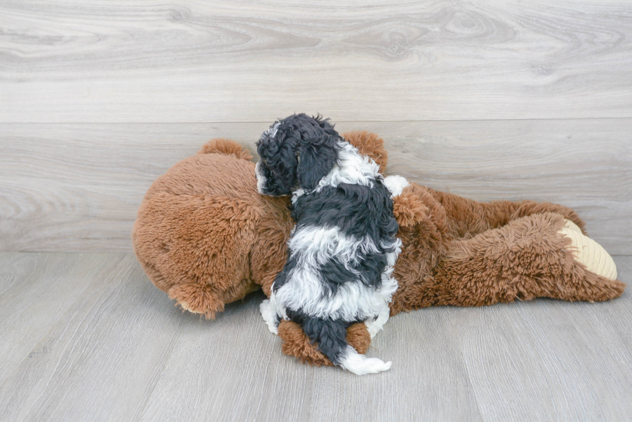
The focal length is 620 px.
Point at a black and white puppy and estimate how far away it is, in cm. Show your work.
Location: (329, 236)
Edges: (308, 116), (355, 373)
Span in the image = sqrt((355 - 308)^2 + (373 - 116)^2) = 261 px
Real span ≈ 28.5 cm
Distance = focal length * real span / span in the image = 620 * 28.5 / 261 = 67.7 cm
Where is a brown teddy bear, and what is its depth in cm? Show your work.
Location: (430, 267)
Edges: (136, 229), (612, 263)
Span in the image = sqrt((612 - 136)^2 + (263 - 229)^2) = 477 px
Real span ≈ 57.8 cm
Distance = focal length * real span / span in the image = 620 * 57.8 / 477 = 75.1 cm
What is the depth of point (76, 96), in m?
0.85
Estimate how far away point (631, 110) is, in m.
0.81
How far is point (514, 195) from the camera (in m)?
0.86
